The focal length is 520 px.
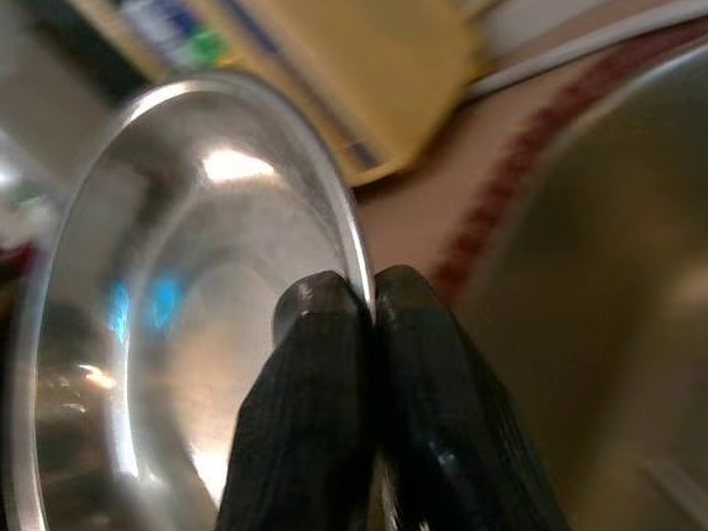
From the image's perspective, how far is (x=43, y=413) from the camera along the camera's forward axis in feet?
0.58

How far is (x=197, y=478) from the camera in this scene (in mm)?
162

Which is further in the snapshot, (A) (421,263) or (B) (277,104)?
(A) (421,263)

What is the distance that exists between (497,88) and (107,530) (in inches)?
12.70

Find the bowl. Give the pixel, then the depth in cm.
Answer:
[169,330], 17.9 cm

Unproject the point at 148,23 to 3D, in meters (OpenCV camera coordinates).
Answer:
(-0.128, -0.151, 0.309)

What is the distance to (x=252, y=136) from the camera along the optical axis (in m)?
0.14

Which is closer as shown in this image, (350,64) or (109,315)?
(109,315)

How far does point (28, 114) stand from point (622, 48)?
1.394 feet

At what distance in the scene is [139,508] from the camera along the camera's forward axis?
0.17m

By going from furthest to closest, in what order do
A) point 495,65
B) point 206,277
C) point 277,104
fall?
point 495,65 → point 206,277 → point 277,104

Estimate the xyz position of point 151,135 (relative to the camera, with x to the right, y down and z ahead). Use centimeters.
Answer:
(-6.5, -4.2, 16.0)

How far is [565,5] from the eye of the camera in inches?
13.14

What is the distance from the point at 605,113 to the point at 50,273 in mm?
265

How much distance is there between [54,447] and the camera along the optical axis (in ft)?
0.57

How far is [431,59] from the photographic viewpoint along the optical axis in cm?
32.6

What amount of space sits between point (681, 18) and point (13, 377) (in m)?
0.32

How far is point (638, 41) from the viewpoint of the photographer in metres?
0.26
